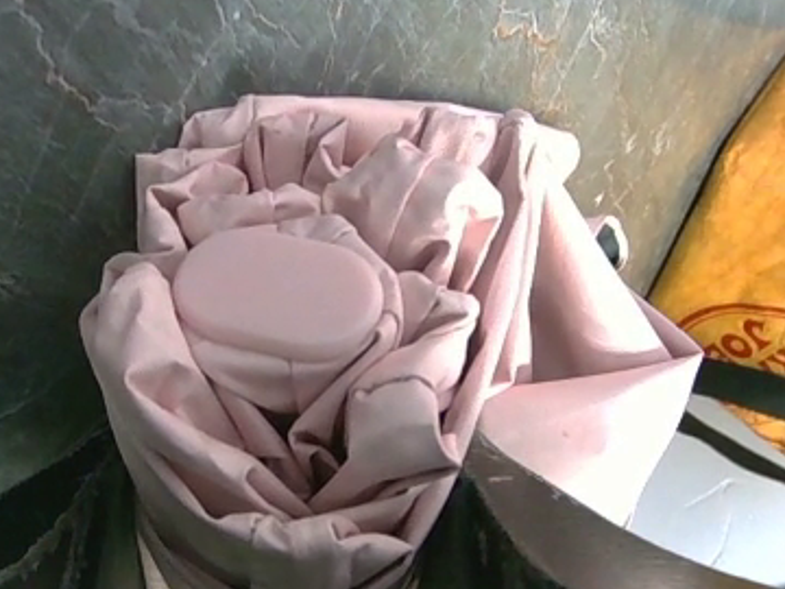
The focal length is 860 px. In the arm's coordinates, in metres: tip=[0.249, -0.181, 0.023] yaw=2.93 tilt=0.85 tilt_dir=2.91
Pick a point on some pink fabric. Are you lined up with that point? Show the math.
Pink fabric: pixel (291, 476)
Where the gripper would land if it went straight down: (204, 352)
Gap right in the picture ≈ -0.023 m, after correcting for the viewing angle (in raw pixels, the point is right of the landing spot)
Gap up in the picture ≈ 0.035 m, after correcting for the viewing angle (in raw pixels, the point is below the landing spot)
Picture right, in the arm's axes = (cos(yaw), sin(yaw)) = (cos(2.93), sin(2.93)) = (-0.978, 0.210)
Picture up, in the arm's axes = (-sin(yaw), cos(yaw)) = (-0.210, -0.978)
Move = gap right * picture right + gap up * picture up = -0.023 * (-0.978, 0.210) + 0.035 * (-0.210, -0.978) = (0.015, -0.039) m
Target = tip + move = (0.249, -0.181) + (0.015, -0.039) = (0.264, -0.220) m
Distance to move = sqrt(0.015^2 + (-0.039)^2) = 0.042 m
Lined up (within 0.02 m)? 0.042 >= 0.02, so no
